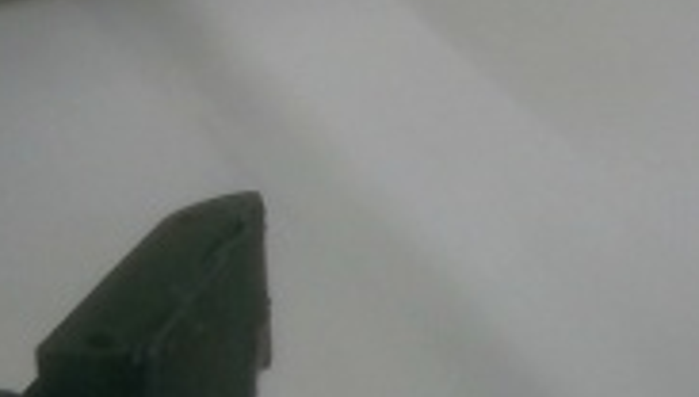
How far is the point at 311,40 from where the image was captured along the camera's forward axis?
0.994 ft

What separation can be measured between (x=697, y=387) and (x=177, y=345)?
0.166m

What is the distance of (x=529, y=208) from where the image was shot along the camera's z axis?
243mm

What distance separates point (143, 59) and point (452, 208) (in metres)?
0.126

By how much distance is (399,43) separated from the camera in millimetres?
300

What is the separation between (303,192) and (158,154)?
4.9cm

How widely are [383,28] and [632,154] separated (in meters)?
0.104

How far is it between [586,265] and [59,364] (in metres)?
0.182

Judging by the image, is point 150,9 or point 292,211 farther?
point 150,9

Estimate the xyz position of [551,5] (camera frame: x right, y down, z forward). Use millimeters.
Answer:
(78, -75, 313)

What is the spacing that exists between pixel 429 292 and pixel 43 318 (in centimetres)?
10.1

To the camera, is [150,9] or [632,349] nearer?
[632,349]

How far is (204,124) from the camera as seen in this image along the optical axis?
275 mm

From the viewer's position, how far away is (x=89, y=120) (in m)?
0.280

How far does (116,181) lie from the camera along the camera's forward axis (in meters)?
0.261

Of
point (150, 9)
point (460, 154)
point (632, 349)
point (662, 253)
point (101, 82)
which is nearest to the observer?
point (632, 349)

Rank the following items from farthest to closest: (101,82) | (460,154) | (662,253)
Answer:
(101,82), (460,154), (662,253)

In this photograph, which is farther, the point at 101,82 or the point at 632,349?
the point at 101,82

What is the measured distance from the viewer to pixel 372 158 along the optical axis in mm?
262

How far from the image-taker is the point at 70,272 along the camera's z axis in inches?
9.36

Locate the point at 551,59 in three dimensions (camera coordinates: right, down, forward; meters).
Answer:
(0.073, -0.050, 0.291)

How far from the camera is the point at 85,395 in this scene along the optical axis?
0.228 feet

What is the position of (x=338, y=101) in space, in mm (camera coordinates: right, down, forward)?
(-3, -33, 280)
